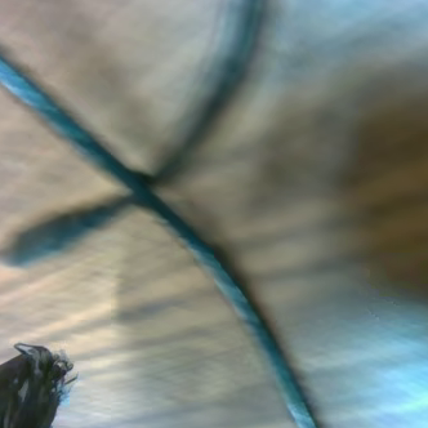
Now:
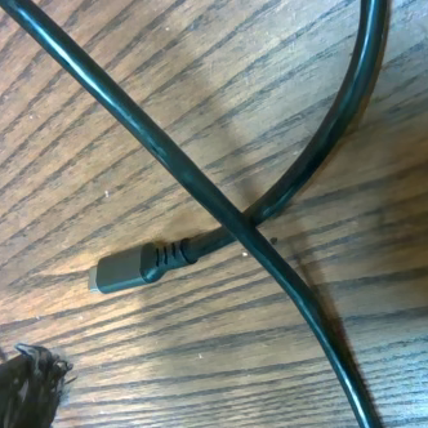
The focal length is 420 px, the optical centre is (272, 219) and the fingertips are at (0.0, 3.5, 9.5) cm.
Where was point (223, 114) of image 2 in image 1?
[126, 75]
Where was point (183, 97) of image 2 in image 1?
[88, 60]
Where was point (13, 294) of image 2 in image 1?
out of view
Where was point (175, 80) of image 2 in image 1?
[80, 43]
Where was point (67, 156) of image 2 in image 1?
out of view
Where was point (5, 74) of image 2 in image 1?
out of view
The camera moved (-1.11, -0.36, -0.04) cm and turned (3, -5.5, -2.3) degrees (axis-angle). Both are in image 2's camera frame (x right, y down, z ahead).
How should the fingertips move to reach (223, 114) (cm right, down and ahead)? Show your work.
In image 1: (126, 75)
Lens distortion: small
Corrected for the turn = (126, 75) rotated by (-3, 5.5, 2.3) degrees = (177, 98)
Shift in x = 177 - 223 = -46 px
Pixels from centre = 177 - 272 = -95 px
Depth = (focal length × move right - pixels from centre × move ahead) / shift = (420 × (-1.11) - (-95) × (-0.04)) / (-46) = (-466.2 - 3.8) / (-46) = -470 / (-46) = 10.2 cm
Right of the camera = (x - centre x) × depth / focal length = (223 - 272) × 10.2 / 420 = -1.2 cm
Down from the camera = (y - centre y) × depth / focal length = (114 - 219) × 10.2 / 420 = -2.5 cm
Offset = (right, down, depth) - fingertips = (-1.2, -2.5, 10.2) - (0.0, 3.5, 9.5) = (-1.2, -6.0, 0.7) cm
Between the fingers? no
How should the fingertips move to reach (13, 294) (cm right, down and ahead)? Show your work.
In image 1: out of view, so can't triangulate
Estimated depth ≈ 15.3 cm
Right of the camera = (x - centre x) × depth / focal length = (13 - 272) × 15.3 / 420 = -9.4 cm
Down from the camera = (y - centre y) × depth / focal length = (294 - 219) × 15.3 / 420 = 2.7 cm
Offset = (right, down, depth) - fingertips = (-9.4, 2.7, 15.3) - (0.0, 3.5, 9.5) = (-9.4, -0.8, 5.8) cm
Between the fingers? no
